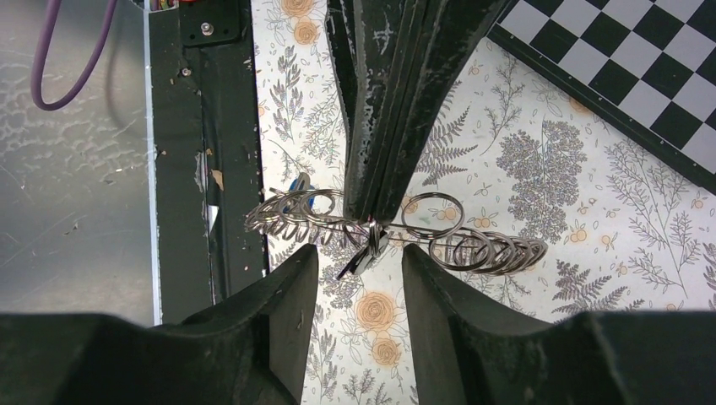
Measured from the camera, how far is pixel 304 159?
399 millimetres

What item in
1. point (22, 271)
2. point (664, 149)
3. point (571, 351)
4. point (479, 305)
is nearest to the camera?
point (571, 351)

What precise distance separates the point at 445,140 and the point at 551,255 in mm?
160

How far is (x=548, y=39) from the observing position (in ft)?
1.205

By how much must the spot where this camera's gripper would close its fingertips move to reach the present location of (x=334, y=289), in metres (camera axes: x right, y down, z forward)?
(-0.027, 0.069, 0.235)

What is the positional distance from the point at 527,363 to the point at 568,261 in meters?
0.376

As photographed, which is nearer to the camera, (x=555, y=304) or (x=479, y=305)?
(x=479, y=305)

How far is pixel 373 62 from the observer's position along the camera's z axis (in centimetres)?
8.8

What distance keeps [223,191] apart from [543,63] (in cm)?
36.2

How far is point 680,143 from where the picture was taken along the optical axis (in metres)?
0.348

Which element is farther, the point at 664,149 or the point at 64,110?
the point at 64,110

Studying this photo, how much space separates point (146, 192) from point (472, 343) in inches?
17.39

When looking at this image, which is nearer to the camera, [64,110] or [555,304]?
[555,304]

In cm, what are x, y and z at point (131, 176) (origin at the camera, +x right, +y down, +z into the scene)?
(-26.2, -3.4, 41.3)

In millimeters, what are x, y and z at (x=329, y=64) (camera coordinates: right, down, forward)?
(-35, -159, 406)

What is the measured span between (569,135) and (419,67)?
0.356m

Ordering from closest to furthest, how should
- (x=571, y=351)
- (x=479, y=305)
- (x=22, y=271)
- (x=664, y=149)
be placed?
(x=571, y=351) < (x=479, y=305) < (x=664, y=149) < (x=22, y=271)

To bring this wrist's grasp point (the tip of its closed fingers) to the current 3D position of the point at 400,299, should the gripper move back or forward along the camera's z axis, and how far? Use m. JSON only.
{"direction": "forward", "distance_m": 0.228}

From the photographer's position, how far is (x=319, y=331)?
0.382m

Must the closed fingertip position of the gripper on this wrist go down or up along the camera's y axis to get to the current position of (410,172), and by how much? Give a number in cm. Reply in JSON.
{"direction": "up", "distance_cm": 2.8}

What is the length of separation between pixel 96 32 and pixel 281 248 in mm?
347

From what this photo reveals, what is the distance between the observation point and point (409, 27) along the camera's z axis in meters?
0.083

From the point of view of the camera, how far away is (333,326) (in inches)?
15.00

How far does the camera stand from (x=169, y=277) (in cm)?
39.8

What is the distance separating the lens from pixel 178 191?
405 mm

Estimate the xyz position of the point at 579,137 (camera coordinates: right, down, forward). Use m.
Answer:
(0.226, -0.071, 0.376)

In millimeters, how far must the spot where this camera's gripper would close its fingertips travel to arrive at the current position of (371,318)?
249
